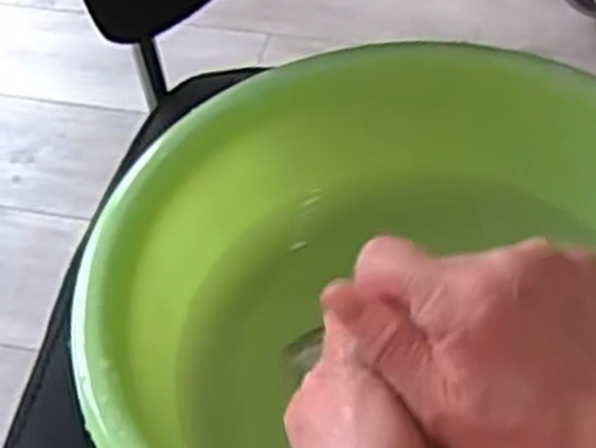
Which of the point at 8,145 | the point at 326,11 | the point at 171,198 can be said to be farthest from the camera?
the point at 326,11

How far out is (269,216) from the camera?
54.3cm

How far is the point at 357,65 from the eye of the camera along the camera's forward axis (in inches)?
21.18

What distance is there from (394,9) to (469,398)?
1.213 metres

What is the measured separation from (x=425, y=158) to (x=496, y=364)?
27.8 centimetres

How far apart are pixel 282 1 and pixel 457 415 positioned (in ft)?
4.171

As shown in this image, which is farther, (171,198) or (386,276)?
(171,198)

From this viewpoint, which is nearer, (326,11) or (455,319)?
(455,319)

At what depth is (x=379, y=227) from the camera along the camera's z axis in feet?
1.830

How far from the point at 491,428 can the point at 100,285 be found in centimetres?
23.1

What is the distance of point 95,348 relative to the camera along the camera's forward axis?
43.1cm

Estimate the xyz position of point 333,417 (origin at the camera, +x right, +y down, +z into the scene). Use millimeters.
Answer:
(12, 66, 312)

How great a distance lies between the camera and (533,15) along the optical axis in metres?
1.396

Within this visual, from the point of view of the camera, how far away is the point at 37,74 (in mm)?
1489

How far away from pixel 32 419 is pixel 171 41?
0.953 metres

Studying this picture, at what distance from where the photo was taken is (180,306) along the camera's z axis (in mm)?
519

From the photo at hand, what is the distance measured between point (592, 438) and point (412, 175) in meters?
0.290

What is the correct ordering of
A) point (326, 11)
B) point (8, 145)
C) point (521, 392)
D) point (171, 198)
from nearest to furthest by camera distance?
point (521, 392) → point (171, 198) → point (8, 145) → point (326, 11)

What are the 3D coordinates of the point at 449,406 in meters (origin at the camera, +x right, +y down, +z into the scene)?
(0.050, 0.060, 0.295)

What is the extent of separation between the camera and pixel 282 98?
53.2 centimetres

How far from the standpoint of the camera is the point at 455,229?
55.9 cm

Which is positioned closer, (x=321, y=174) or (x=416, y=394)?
(x=416, y=394)

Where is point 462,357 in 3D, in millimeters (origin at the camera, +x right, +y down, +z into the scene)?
(53, 43, 288)
